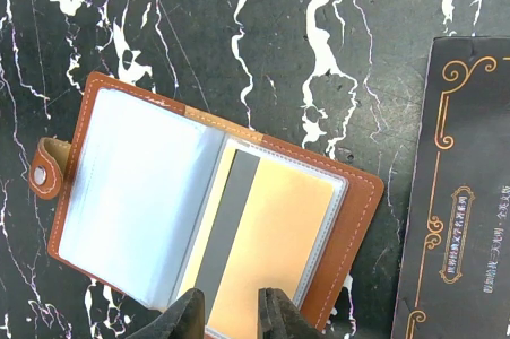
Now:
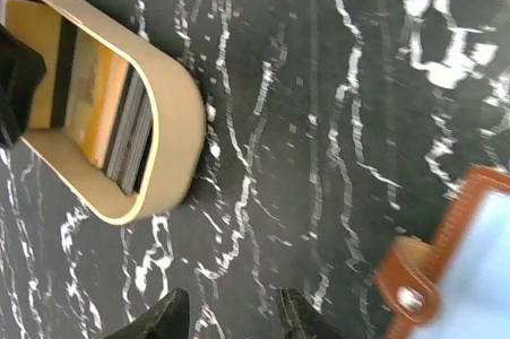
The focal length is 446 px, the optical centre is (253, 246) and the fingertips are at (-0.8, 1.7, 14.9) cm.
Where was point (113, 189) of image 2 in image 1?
out of view
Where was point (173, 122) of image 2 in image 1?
out of view
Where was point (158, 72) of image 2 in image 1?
out of view
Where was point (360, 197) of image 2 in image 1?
[23, 113]
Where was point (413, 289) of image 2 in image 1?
[42, 167]
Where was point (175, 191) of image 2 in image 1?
out of view
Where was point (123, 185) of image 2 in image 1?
out of view
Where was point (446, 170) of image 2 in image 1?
[76, 80]
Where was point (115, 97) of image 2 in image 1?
out of view
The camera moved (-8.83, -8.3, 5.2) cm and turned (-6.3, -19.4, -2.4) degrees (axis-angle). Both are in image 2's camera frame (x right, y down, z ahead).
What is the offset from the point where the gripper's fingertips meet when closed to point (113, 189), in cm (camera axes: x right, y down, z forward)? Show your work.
Same point in image 1: out of view, so can't triangulate
Depth by eye ≈ 30.4 cm
Right of the camera = (x - centre x) · depth / focal length = (113 - 253) · 30.4 / 446 = -9.5 cm
Down from the camera = (y - centre y) · depth / focal length = (189 - 246) · 30.4 / 446 = -3.9 cm
Offset = (right, down, depth) - fingertips = (-9.5, -3.9, 30.4) - (-0.8, 1.7, 14.9) = (-8.7, -5.6, 15.5) cm
Would closing now pinch that exact spot? no
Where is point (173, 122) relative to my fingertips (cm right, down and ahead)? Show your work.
Same point in image 1: out of view, so can't triangulate
Depth by eye ≈ 23.8 cm
Right of the camera = (x - centre x) · depth / focal length = (173 - 253) · 23.8 / 446 = -4.3 cm
Down from the camera = (y - centre y) · depth / focal length = (122 - 246) · 23.8 / 446 = -6.6 cm
Offset = (right, down, depth) - fingertips = (-4.3, -6.6, 23.8) - (-0.8, 1.7, 14.9) = (-3.5, -8.3, 8.9) cm
Would closing now pinch that exact spot? no
